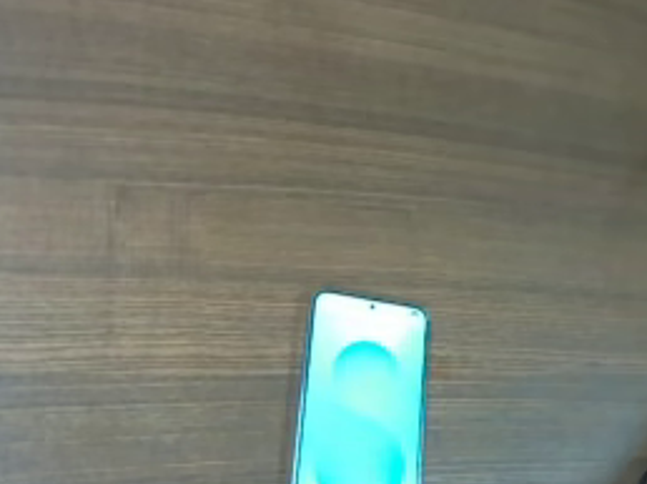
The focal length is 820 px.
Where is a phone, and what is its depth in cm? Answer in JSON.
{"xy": [359, 427], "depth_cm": 44.4}
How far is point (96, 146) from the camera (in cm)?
42.9
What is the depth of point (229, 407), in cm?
42.5
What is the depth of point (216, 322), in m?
0.43
